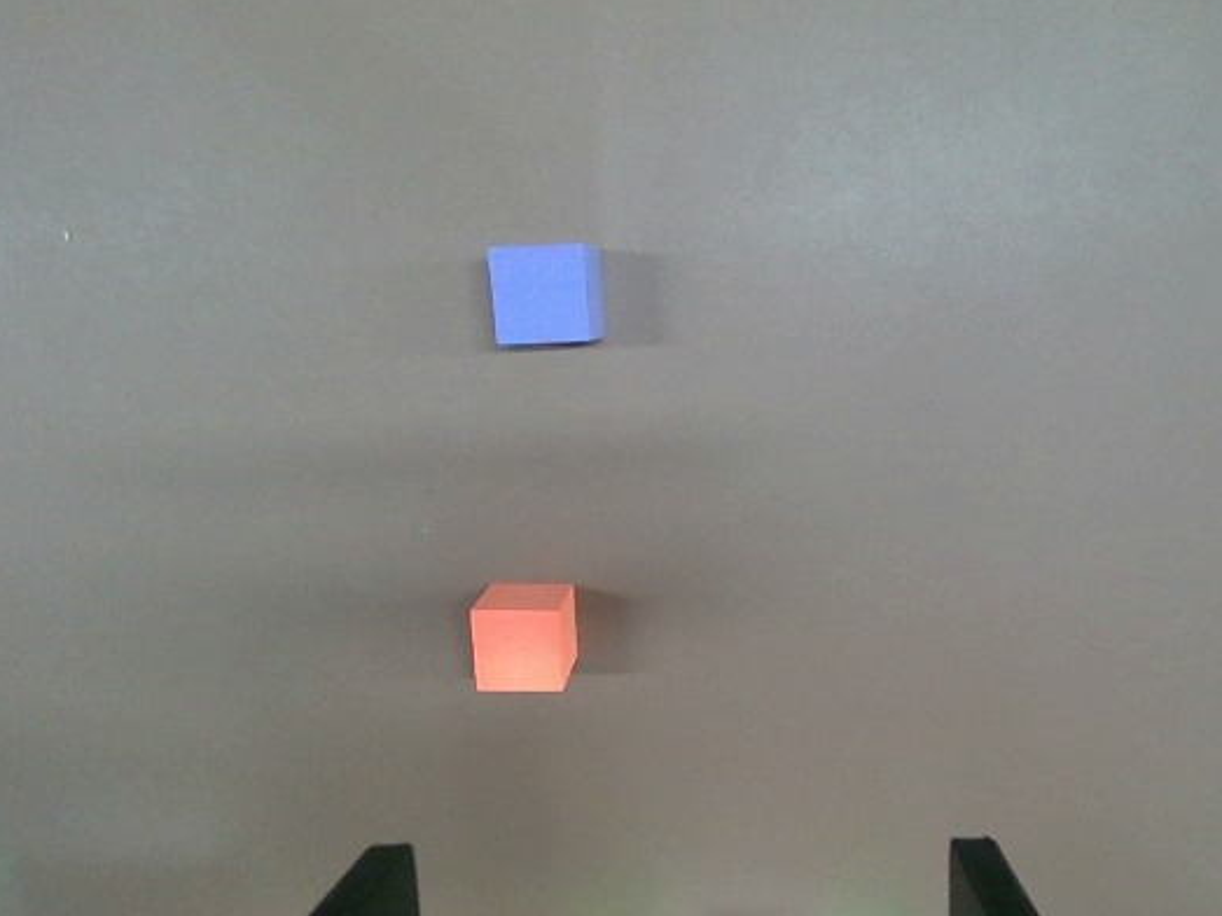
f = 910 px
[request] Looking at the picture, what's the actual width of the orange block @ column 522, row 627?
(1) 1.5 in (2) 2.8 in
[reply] (2) 2.8 in
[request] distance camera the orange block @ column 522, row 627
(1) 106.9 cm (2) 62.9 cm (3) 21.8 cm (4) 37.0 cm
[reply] (2) 62.9 cm
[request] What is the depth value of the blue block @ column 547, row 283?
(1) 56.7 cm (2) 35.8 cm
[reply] (1) 56.7 cm
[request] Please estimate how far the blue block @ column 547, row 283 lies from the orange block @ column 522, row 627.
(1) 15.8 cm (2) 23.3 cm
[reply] (2) 23.3 cm
